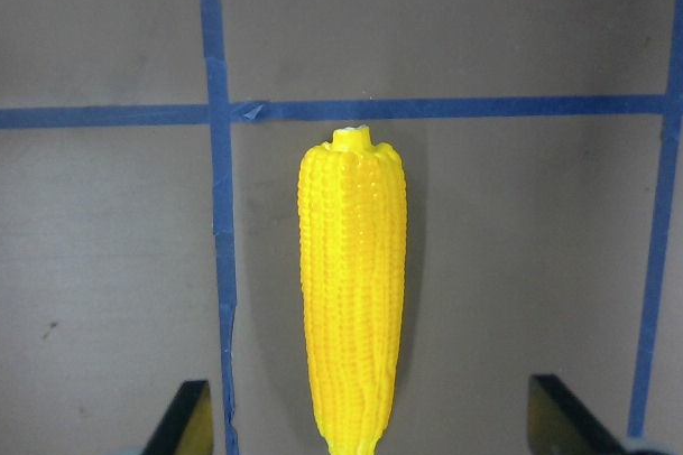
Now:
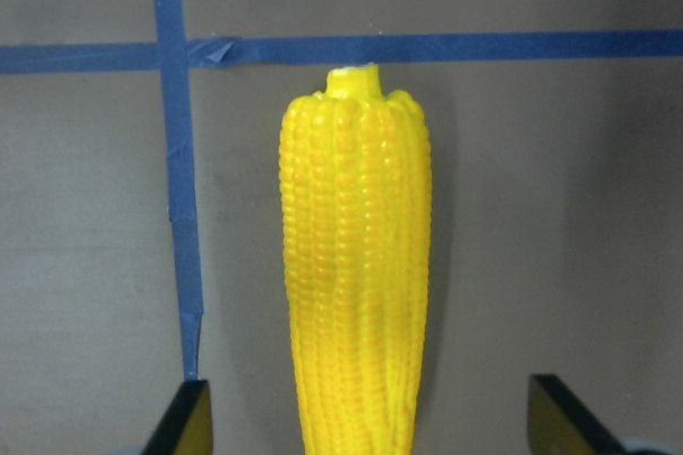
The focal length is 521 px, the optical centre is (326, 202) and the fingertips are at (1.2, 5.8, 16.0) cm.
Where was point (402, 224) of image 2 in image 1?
[385, 239]
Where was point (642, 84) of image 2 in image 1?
[563, 135]
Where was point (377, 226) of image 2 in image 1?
[368, 241]
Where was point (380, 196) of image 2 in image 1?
[370, 220]
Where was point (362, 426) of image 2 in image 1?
[356, 384]
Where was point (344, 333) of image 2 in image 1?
[344, 315]
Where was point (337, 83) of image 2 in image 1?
[340, 139]
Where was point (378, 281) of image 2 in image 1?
[368, 279]
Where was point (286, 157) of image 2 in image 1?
[304, 191]
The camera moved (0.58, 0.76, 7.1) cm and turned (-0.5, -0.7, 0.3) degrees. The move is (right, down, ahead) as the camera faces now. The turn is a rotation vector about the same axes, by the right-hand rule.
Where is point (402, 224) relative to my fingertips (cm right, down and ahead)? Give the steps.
In image 1: (385, 239)
Lens distortion: small
Corrected for the turn = (385, 239) rotated by (0.5, 0.7, -0.3) degrees = (392, 234)
Shift in x = 392 − 402 = -10 px
Pixels from centre = 392 − 326 = 66 px
Depth = (focal length × move right − pixels from centre × move ahead) / shift = (521 × 0.58 − 66 × 7.1) / (-10) = (302.18 − 468.6) / (-10) = -166.42 / (-10) = 16.6 cm
Right of the camera = (x − centre x) × depth / focal length = (402 − 326) × 16.6 / 521 = 2.4 cm
Down from the camera = (y − centre y) × depth / focal length = (224 − 202) × 16.6 / 521 = 0.7 cm
From the fingertips = (right, down, depth) − fingertips = (2.4, 0.7, 16.6) − (1.2, 5.8, 16.0) = (1.2, -5.1, 0.6) cm
Would closing now pinch that exact spot? no
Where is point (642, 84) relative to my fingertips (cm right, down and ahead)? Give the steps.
In image 1: (563, 135)
Lens distortion: small
Corrected for the turn = (563, 135) rotated by (0.5, 0.7, -0.3) degrees = (571, 129)
Shift in x = 571 − 642 = -71 px
Pixels from centre = 571 − 326 = 245 px
Depth = (focal length × move right − pixels from centre × move ahead) / shift = (521 × 0.58 − 245 × 7.1) / (-71) = (302.18 − 1739.5) / (-71) = -1437.32 / (-71) = 20.2 cm
Right of the camera = (x − centre x) × depth / focal length = (642 − 326) × 20.2 / 521 = 12.3 cm
Down from the camera = (y − centre y) × depth / focal length = (84 − 202) × 20.2 / 521 = -4.6 cm
From the fingertips = (right, down, depth) − fingertips = (12.3, -4.6, 20.2) − (1.2, 5.8, 16.0) = (11.1, -10.4, 4.2) cm
Would closing now pinch that exact spot? no
